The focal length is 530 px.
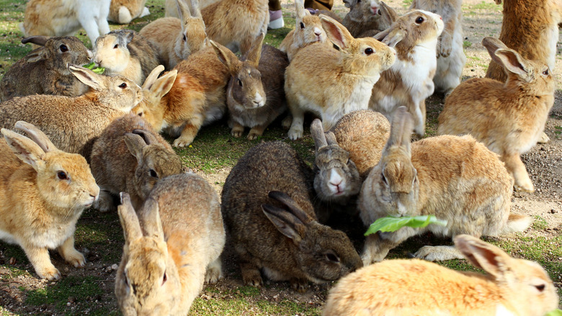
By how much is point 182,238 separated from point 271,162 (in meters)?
1.20

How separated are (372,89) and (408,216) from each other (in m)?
2.31

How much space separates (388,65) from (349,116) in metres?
0.77

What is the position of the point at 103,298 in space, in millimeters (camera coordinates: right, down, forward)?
(-1231, 972, 3688)

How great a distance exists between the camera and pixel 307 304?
12.2 feet

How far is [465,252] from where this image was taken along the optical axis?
9.95ft

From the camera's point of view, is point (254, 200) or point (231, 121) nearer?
point (254, 200)

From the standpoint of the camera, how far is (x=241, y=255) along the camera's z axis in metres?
4.00

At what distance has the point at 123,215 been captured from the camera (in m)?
2.97

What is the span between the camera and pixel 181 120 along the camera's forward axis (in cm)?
592

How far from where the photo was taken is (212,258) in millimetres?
3709

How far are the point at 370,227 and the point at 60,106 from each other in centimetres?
320

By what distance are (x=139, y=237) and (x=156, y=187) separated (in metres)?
0.97

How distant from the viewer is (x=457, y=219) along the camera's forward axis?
4129 millimetres

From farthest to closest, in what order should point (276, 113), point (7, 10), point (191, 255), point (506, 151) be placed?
point (7, 10)
point (276, 113)
point (506, 151)
point (191, 255)

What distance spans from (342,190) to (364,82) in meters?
1.62

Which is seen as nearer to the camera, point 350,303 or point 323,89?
point 350,303

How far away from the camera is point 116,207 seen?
4.82 metres

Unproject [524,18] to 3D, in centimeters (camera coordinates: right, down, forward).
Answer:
(265, -152, 579)

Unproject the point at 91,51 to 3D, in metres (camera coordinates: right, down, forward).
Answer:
(-2.23, -1.25, 6.27)

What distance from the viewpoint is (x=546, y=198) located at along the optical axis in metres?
4.91

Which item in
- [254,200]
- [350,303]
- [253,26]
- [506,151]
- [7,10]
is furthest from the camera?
[7,10]

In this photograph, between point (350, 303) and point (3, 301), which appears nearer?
point (350, 303)
